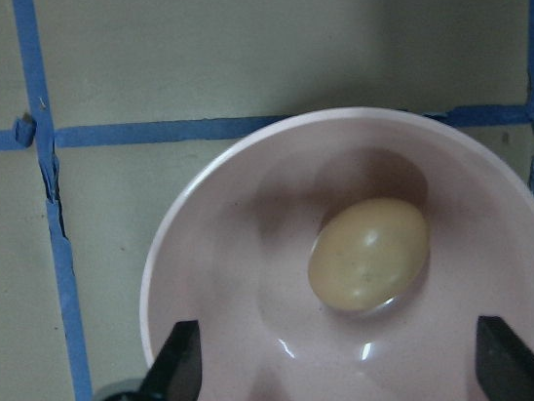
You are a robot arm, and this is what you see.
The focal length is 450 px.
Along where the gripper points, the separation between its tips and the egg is 25 mm.
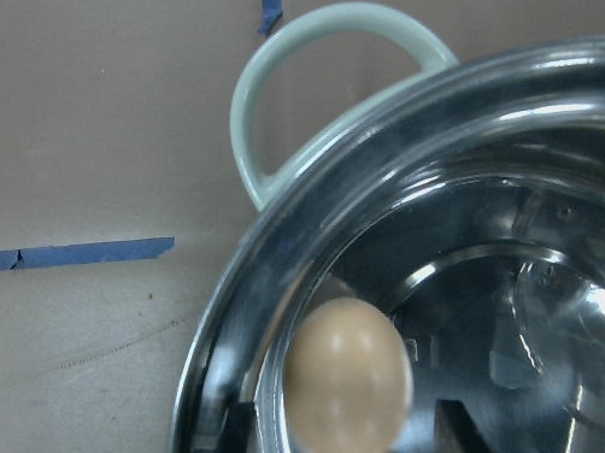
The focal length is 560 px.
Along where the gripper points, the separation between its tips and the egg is 36 mm.
